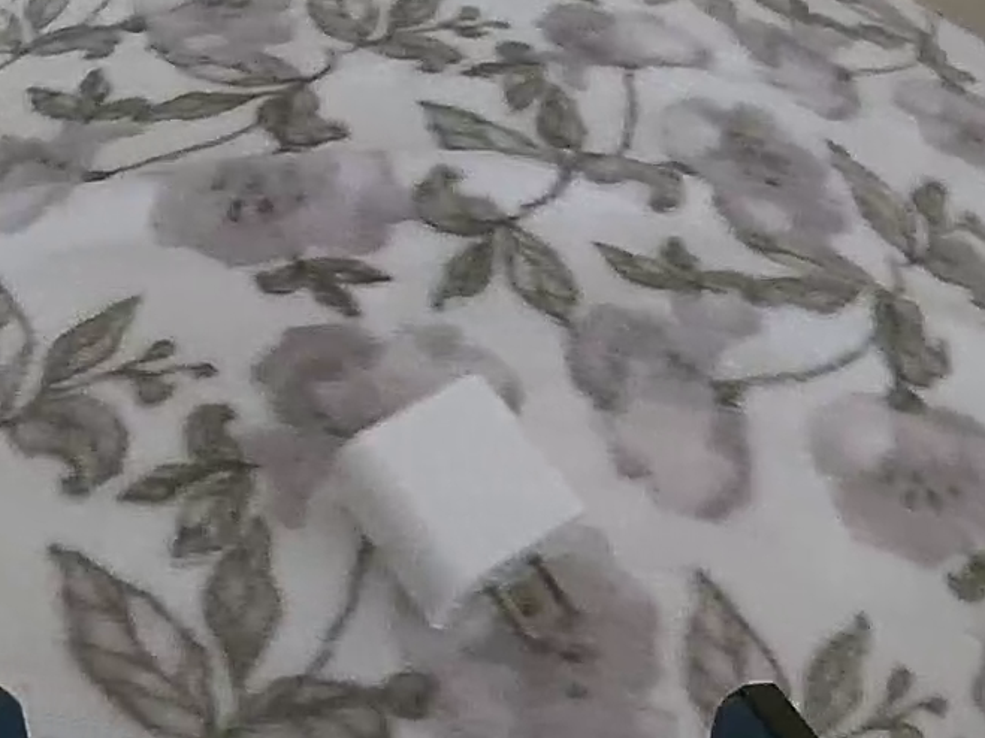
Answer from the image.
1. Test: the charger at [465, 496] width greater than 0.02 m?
Yes.
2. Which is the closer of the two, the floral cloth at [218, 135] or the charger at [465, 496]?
The charger.
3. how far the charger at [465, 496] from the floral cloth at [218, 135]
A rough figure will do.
16 cm.
